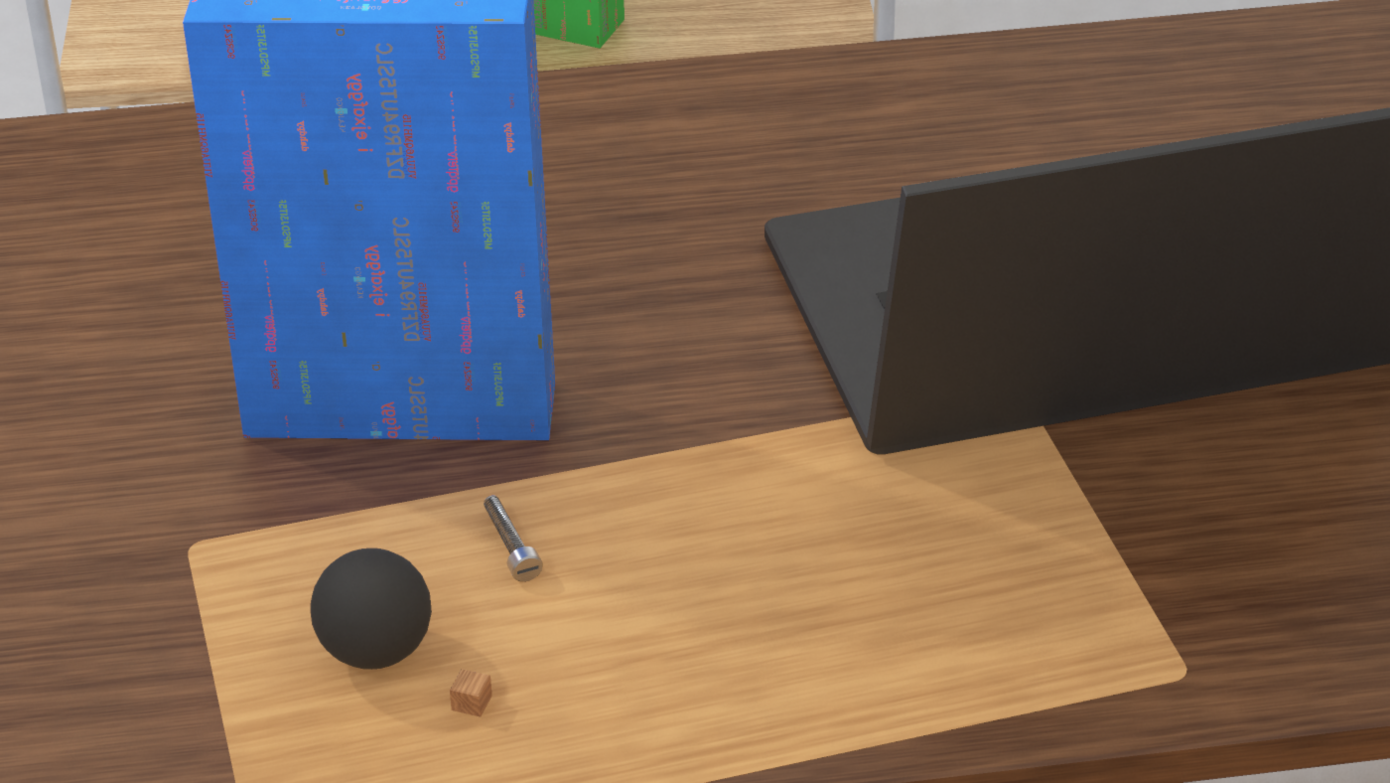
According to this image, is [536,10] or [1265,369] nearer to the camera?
[1265,369]

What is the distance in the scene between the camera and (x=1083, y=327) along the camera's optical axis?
1.67 m

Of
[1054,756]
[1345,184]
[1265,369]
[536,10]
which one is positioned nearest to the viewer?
[1054,756]

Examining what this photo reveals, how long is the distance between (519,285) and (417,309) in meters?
0.06

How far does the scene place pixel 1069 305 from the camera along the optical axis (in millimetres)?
1653

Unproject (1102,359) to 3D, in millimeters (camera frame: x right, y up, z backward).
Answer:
(244, 19, -1701)

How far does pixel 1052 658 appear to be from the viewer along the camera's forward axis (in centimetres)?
158.1

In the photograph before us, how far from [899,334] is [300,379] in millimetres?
364

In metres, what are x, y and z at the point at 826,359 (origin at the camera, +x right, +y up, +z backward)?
(0.082, 0.020, -1.782)

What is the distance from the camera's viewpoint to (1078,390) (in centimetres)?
171.9

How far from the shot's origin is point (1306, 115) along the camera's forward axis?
6.579ft

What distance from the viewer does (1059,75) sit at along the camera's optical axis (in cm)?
205.1

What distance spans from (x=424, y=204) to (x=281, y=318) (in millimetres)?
123

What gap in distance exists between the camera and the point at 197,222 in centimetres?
192.2

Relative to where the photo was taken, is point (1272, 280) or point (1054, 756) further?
point (1272, 280)

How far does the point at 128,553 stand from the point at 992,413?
1.705 ft

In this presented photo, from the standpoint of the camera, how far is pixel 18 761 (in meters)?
1.53

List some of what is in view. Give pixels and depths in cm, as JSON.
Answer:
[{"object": "ball", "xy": [370, 608], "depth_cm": 153.8}, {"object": "block", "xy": [471, 693], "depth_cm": 154.2}]
